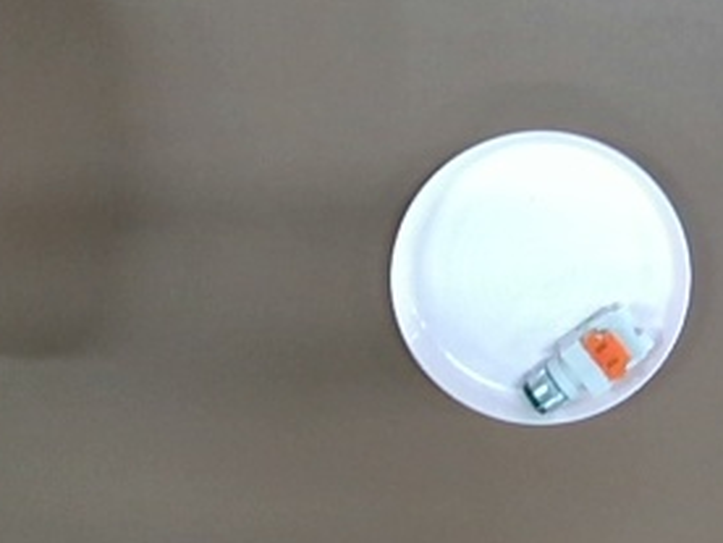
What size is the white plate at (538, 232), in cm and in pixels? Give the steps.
Physical size ≈ 18.3 cm
Edge pixels: (436, 382), (644, 174)
Apparent size = √((644 - 436)² + (382 - 174)²) = 294 px
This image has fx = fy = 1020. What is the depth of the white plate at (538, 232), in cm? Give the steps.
Distance = focal length · physical size / apparent size = 1020 · 18.3 / 294 = 63.5 cm
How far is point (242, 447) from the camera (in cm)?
66.7
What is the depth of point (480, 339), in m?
0.642
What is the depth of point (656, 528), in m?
0.671
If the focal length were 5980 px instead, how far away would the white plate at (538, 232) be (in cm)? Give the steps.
Distance = focal length · physical size / apparent size = 5980 · 18.3 / 294 = 372.2 cm
